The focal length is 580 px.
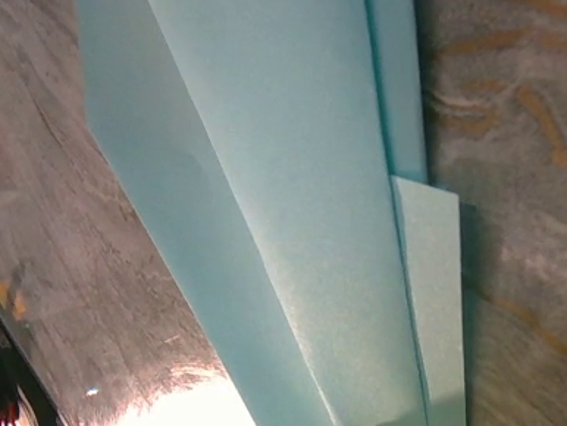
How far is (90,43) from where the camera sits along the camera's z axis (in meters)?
0.14

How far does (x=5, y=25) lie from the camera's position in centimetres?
19.7

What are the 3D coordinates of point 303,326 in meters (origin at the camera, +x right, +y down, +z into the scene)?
(0.003, 0.018, 0.089)

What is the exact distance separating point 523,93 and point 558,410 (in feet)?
0.11

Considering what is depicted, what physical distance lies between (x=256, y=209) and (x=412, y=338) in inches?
1.30

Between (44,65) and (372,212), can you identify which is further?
(44,65)

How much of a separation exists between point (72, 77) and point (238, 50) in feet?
0.29

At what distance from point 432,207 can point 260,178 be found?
3.1cm

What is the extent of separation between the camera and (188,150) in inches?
4.35

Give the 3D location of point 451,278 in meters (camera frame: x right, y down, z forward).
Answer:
(0.020, 0.008, 0.065)

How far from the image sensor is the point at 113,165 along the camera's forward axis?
0.14 meters

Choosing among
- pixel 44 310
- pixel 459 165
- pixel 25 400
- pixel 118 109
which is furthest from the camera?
pixel 25 400

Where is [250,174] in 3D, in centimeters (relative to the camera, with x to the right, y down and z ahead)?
(-0.5, -0.6, 8.9)

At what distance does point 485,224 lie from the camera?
60 mm

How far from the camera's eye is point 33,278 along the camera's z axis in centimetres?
28.0

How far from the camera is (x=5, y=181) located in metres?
0.27

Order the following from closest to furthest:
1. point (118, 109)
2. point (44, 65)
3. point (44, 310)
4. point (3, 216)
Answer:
1. point (118, 109)
2. point (44, 65)
3. point (44, 310)
4. point (3, 216)

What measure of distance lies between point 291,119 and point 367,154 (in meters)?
0.01

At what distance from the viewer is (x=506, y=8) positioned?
53mm

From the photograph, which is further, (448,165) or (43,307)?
(43,307)

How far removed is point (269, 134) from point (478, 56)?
0.03 meters

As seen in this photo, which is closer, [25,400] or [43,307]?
[43,307]

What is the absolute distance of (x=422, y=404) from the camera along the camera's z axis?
0.07 metres
